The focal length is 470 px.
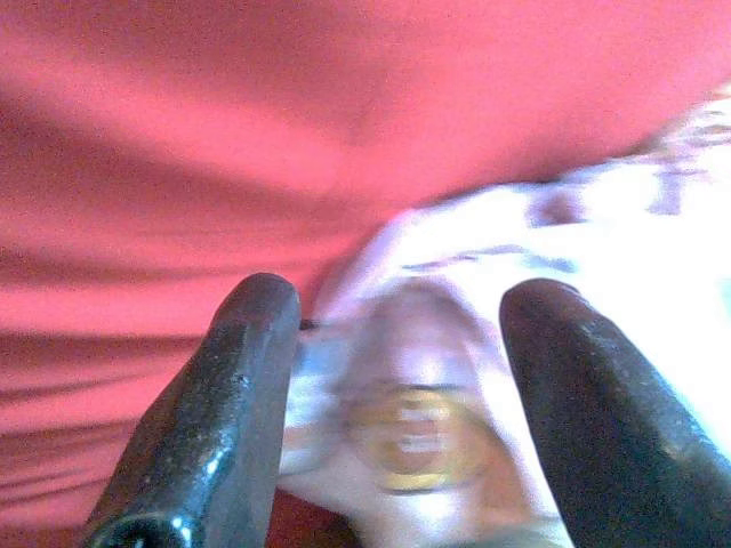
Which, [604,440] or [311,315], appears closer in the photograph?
[604,440]

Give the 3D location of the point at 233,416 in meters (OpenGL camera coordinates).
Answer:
(-0.017, -0.019, -0.060)

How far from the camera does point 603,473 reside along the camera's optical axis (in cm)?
6.5

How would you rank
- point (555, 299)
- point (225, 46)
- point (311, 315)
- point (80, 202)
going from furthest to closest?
point (311, 315) → point (80, 202) → point (225, 46) → point (555, 299)

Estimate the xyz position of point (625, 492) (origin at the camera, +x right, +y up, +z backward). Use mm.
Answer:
(35, -29, -61)

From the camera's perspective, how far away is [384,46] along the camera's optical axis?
15.3 centimetres

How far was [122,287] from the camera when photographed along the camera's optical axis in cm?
19.9

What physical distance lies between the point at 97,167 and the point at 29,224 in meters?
0.029

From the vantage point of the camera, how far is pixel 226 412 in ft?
0.198

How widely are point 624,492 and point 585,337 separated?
23mm

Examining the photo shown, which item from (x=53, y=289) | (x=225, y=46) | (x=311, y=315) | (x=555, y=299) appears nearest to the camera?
(x=555, y=299)

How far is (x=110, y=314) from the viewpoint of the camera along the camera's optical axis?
20.5 cm

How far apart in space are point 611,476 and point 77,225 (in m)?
0.160

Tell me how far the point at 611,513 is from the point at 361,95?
0.497 feet

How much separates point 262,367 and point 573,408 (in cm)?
5.0

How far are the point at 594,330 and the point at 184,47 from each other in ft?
0.365

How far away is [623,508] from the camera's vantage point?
0.061m

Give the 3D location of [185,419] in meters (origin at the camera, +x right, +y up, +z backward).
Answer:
(-0.023, -0.019, -0.059)

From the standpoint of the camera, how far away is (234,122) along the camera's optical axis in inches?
5.67

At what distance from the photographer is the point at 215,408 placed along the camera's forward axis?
6.1 cm

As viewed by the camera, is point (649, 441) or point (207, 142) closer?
point (649, 441)

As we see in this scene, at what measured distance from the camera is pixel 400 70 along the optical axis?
17.1cm
